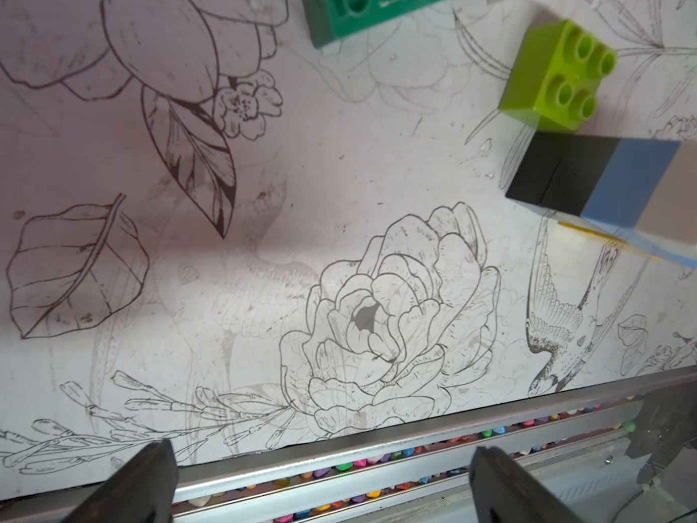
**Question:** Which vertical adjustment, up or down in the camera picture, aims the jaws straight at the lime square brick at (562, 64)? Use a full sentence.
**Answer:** In the camera picture, the jaws need to travel toward the lime square brick at (562, 64) by going up.

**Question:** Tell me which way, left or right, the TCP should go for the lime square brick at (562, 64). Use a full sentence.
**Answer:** The lateral correction needed for the lime square brick at (562, 64) is to the right.

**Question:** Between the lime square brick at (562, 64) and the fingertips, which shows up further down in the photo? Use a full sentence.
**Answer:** The fingertips are further down in the photo.

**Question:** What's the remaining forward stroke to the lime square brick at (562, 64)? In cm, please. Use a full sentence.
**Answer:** Counting only the direction the gripper points, the lime square brick at (562, 64) is ahead of the jaw tips by 9.5 cm.

